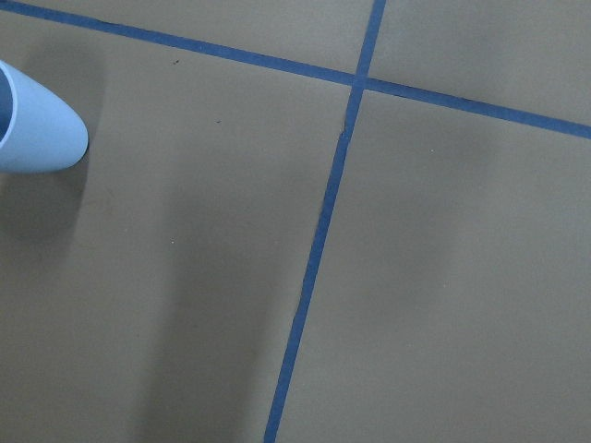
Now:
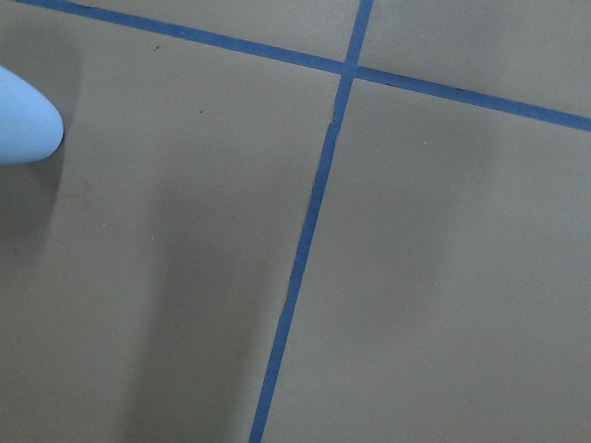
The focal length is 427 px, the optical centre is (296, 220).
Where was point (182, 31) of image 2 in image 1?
[200, 46]
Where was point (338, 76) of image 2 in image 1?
[349, 87]
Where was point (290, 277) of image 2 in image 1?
[303, 279]
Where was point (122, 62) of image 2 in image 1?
[144, 75]
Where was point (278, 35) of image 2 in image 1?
[292, 49]
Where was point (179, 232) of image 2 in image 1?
[197, 236]
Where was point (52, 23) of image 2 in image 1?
[78, 39]
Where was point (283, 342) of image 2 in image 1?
[296, 343]
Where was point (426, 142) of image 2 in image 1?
[433, 150]
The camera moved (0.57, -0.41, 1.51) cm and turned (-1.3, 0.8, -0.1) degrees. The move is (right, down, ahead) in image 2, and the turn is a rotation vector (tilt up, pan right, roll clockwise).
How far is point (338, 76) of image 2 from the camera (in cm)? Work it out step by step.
In image 1: (349, 87)
Lens distortion: small
Corrected for the turn = (349, 87) rotated by (1.3, -0.8, 0.1) degrees = (344, 77)
Disparity in x = 344 - 338 = 6 px, too small to triangulate
Estimated depth ≈ 34.4 cm
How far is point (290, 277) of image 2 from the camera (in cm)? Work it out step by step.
In image 1: (303, 279)
Lens distortion: small
Corrected for the turn = (303, 279) rotated by (1.3, -0.8, 0.1) degrees = (297, 269)
Disparity in y = 269 - 277 = -8 px, too small to triangulate
Estimated depth ≈ 34.7 cm
